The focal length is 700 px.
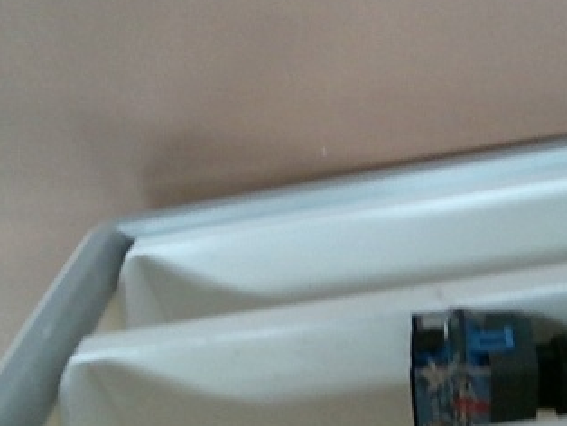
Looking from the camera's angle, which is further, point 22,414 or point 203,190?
point 203,190

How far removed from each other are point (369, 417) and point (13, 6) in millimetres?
212

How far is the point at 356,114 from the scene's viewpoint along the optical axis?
0.29 m

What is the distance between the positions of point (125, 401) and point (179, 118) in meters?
0.12

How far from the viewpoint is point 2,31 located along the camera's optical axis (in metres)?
0.30

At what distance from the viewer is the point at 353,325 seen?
0.23 metres

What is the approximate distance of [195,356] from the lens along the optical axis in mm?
243

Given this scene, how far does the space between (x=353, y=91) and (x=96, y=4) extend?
0.349 ft

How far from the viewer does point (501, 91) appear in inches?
10.85

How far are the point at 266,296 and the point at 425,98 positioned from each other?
0.353 ft

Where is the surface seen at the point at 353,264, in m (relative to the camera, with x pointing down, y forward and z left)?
(0.022, 0.295, -0.030)

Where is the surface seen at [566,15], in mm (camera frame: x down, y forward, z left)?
(-75, 257, -107)

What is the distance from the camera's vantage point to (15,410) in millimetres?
225

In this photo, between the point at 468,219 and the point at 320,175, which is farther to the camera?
the point at 320,175

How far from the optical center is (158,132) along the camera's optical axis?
0.31m

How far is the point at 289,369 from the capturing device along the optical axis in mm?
241
